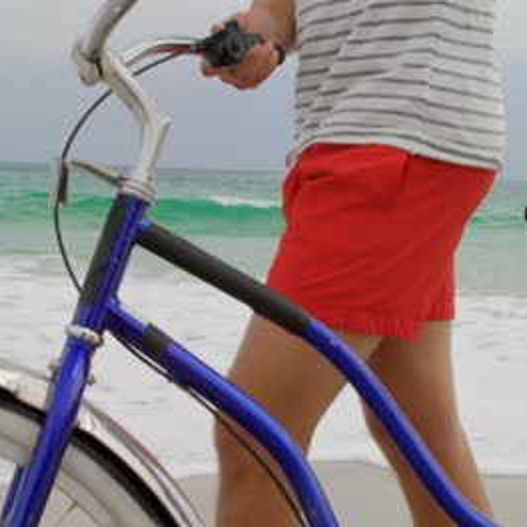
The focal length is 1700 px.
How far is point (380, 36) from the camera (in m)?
2.128
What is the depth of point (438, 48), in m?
2.108
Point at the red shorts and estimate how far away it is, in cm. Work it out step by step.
Location: (374, 236)
Opposite edges: (276, 290), (494, 172)
Span in the image = sqrt((494 - 276)^2 + (290 - 172)^2) = 248 px
Real span: about 30.7 cm
Distance from the camera = focal length * real span / span in the image = 1700 * 30.7 / 248 = 210.4 cm
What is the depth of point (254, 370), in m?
2.100
